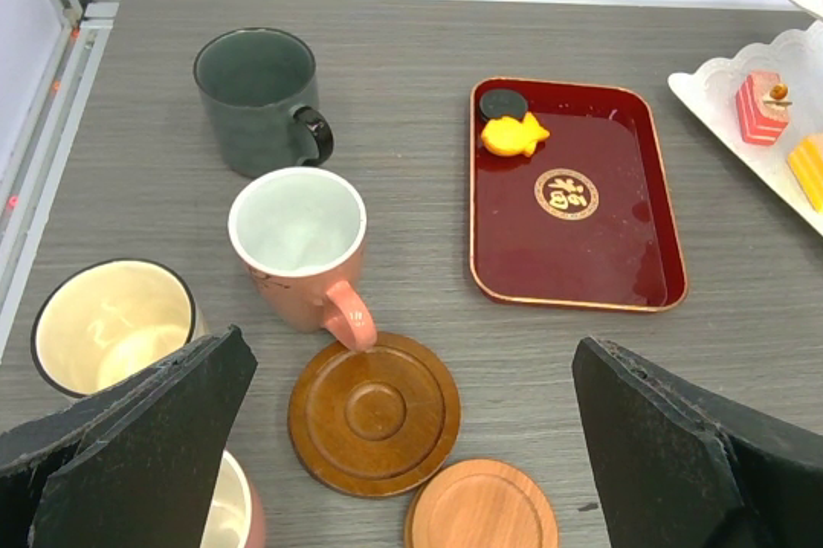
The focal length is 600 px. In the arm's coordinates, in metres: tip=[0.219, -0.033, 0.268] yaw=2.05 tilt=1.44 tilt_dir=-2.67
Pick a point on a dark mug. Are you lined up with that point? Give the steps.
Dark mug: pixel (257, 70)
Spot straight below the gripper: (390, 534)
Offset right in the image ≈ -0.117 m
Offset up in the image ≈ 0.339 m
Image right, in the arm's axes = (cos(yaw), sin(yaw)) = (cos(2.05), sin(2.05)) = (-0.461, 0.887)
Image up, in the arm's axes = (-sin(yaw), cos(yaw)) = (-0.887, -0.461)
Move = offset right × image right + offset up × image up = -0.117 × (-0.461, 0.887) + 0.339 × (-0.887, -0.461) = (-0.247, -0.260) m
New position = tip + move = (0.219, -0.033) + (-0.247, -0.260) = (-0.028, -0.293) m
Length of the move = √((-0.247)² + (-0.260)²) = 0.359 m
Lined up (within 0.02 m)? 0.359 ≥ 0.02, so no
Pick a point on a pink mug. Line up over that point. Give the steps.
Pink mug: pixel (296, 222)
Spot straight below the gripper: (390, 534)
Offset right in the image ≈ -0.067 m
Offset up in the image ≈ 0.185 m
Image right, in the arm's axes = (cos(yaw), sin(yaw)) = (cos(2.05), sin(2.05)) = (-0.461, 0.887)
Image up, in the arm's axes = (-sin(yaw), cos(yaw)) = (-0.887, -0.461)
Move = offset right × image right + offset up × image up = -0.067 × (-0.461, 0.887) + 0.185 × (-0.887, -0.461) = (-0.133, -0.145) m
New position = tip + move = (0.219, -0.033) + (-0.133, -0.145) = (0.086, -0.178) m
Length of the move = √((-0.133)² + (-0.145)²) = 0.197 m
Lined up to begin with (within 0.02 m)? 0.197 ≥ 0.02, so no
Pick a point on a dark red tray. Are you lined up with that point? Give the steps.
Dark red tray: pixel (606, 252)
Spot straight below the gripper: (390, 534)
Offset right in the image ≈ 0.170 m
Offset up in the image ≈ 0.212 m
Image right, in the arm's axes = (cos(yaw), sin(yaw)) = (cos(2.05), sin(2.05)) = (-0.461, 0.887)
Image up, in the arm's axes = (-sin(yaw), cos(yaw)) = (-0.887, -0.461)
Move = offset right × image right + offset up × image up = 0.170 × (-0.461, 0.887) + 0.212 × (-0.887, -0.461) = (-0.266, 0.053) m
New position = tip + move = (0.219, -0.033) + (-0.266, 0.053) = (-0.047, 0.020) m
Length of the move = √((-0.266)² + 0.053²) = 0.271 m
Lined up (within 0.02 m)? 0.271 ≥ 0.02, so no
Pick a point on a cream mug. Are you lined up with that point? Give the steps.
Cream mug: pixel (121, 313)
Spot straight below the gripper: (390, 534)
Offset right in the image ≈ -0.171 m
Offset up in the image ≈ 0.118 m
Image right, in the arm's axes = (cos(yaw), sin(yaw)) = (cos(2.05), sin(2.05)) = (-0.461, 0.887)
Image up, in the arm's axes = (-sin(yaw), cos(yaw)) = (-0.887, -0.461)
Move = offset right × image right + offset up × image up = -0.171 × (-0.461, 0.887) + 0.118 × (-0.887, -0.461) = (-0.026, -0.206) m
New position = tip + move = (0.219, -0.033) + (-0.026, -0.206) = (0.193, -0.239) m
Length of the move = √((-0.026)² + (-0.206)²) = 0.208 m
Lined up (within 0.02 m)? 0.208 ≥ 0.02, so no
